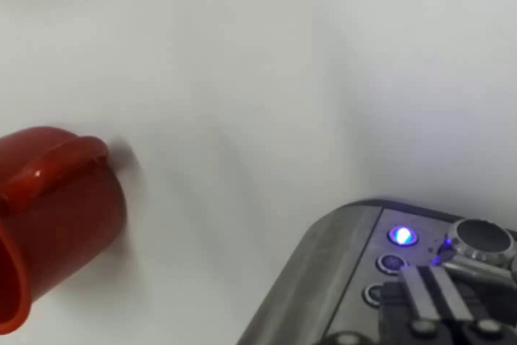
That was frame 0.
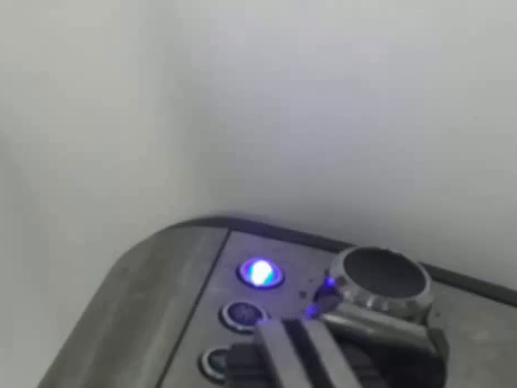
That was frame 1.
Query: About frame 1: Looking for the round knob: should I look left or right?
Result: Right
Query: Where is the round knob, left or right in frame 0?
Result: Right
